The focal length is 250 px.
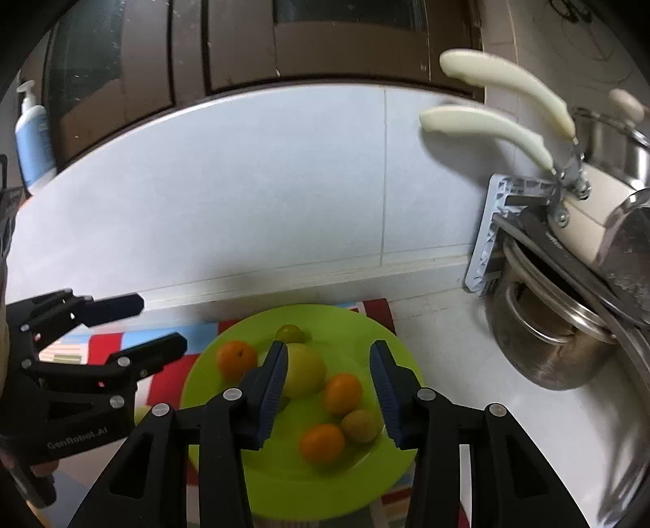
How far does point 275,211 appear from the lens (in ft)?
0.767

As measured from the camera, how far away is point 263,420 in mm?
73

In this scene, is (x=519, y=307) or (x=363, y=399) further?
(x=363, y=399)

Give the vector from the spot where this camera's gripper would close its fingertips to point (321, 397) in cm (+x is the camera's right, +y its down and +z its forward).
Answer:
(-0.8, 6.9, 7.7)

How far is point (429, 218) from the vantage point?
267 millimetres

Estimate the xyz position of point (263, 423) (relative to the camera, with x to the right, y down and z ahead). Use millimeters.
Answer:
(-22, 49, 72)

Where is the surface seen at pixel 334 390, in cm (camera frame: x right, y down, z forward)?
(0.5, 8.8, 18.4)

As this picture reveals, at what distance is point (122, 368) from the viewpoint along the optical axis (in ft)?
0.273

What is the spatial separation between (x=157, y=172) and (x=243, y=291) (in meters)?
0.161

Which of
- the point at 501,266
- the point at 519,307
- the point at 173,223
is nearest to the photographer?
the point at 519,307

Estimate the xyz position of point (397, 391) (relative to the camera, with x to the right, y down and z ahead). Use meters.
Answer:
(0.025, 0.041, 0.082)

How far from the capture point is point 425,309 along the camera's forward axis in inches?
11.63

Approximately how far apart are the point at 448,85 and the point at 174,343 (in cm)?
39.4

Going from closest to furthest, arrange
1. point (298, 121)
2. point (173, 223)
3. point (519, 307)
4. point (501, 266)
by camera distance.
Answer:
point (519, 307) < point (298, 121) < point (173, 223) < point (501, 266)

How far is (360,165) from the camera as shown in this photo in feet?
0.721

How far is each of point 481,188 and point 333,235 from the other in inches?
7.61

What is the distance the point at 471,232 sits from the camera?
11.40 inches

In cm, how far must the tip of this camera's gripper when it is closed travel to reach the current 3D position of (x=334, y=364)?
11.5

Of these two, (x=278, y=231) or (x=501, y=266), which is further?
(x=501, y=266)

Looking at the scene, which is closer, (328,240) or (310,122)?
(310,122)

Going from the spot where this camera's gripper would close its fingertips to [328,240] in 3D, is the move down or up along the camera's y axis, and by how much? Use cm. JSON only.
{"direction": "up", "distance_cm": 7.7}

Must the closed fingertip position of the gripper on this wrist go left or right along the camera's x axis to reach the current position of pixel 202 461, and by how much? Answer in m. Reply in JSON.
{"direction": "left", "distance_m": 0.034}

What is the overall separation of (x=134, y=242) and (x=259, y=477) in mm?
265

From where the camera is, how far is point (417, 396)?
0.249 feet

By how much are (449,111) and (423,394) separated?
8.35 inches

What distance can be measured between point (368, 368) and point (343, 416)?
5.7cm

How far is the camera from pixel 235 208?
8.79 inches
